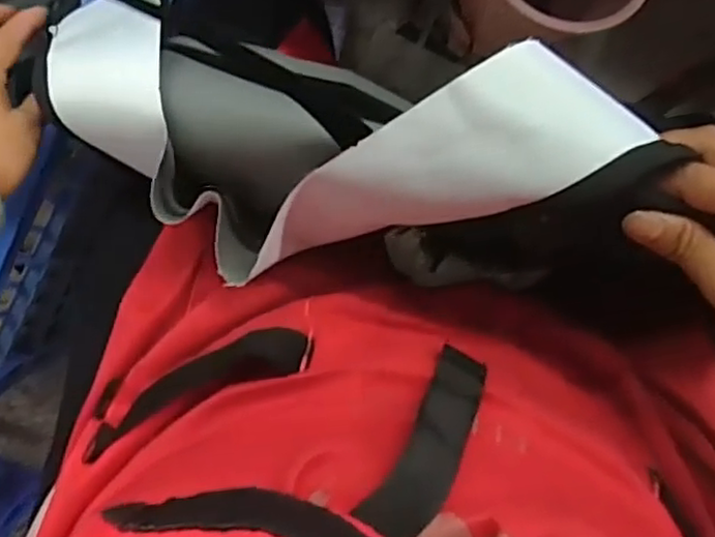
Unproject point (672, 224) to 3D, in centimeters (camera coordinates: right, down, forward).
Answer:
(14.6, -2.2, 34.6)

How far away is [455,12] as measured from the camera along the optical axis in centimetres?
91.7

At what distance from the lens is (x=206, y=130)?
38.7 cm

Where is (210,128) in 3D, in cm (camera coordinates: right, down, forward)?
(-8.3, -7.9, 38.7)

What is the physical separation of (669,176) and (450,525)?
0.19 meters

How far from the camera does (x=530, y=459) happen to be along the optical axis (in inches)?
13.02

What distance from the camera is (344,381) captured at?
35.5 centimetres

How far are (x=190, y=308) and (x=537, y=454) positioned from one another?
0.652 feet

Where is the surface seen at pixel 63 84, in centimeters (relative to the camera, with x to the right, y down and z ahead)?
(-18.8, -11.8, 42.7)

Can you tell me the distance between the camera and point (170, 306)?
40.7 cm

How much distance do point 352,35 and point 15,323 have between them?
595 millimetres

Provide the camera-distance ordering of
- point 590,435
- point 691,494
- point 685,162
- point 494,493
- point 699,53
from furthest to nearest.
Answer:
point 699,53, point 691,494, point 590,435, point 685,162, point 494,493

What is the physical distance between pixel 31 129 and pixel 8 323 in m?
0.32

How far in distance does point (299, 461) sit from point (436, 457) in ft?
0.18

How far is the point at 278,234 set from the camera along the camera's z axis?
1.214ft

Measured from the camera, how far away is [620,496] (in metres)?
0.35

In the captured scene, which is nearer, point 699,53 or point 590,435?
point 590,435

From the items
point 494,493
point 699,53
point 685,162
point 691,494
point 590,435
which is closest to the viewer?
point 494,493

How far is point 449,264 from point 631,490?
0.566 feet

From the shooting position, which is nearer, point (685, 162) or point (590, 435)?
point (685, 162)

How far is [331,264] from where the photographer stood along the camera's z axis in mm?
475

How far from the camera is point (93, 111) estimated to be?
42.0 cm

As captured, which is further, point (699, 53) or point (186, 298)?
point (699, 53)
